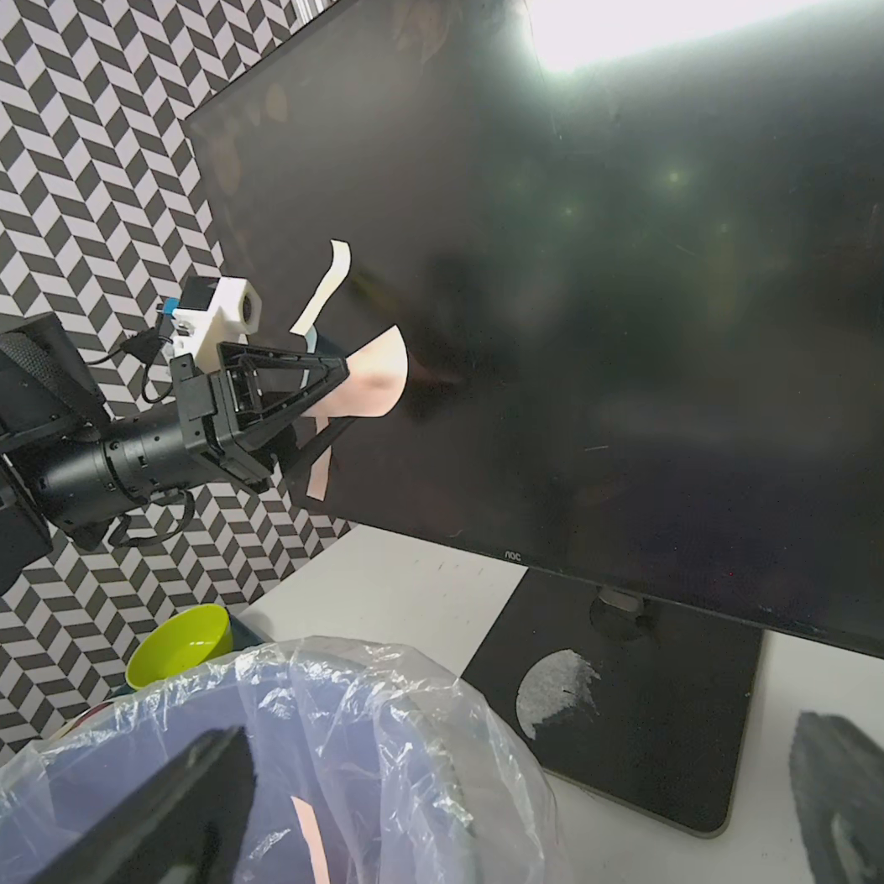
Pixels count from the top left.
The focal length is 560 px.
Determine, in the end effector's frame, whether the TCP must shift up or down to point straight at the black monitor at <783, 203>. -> up
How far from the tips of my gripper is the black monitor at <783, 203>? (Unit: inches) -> 8.8 inches
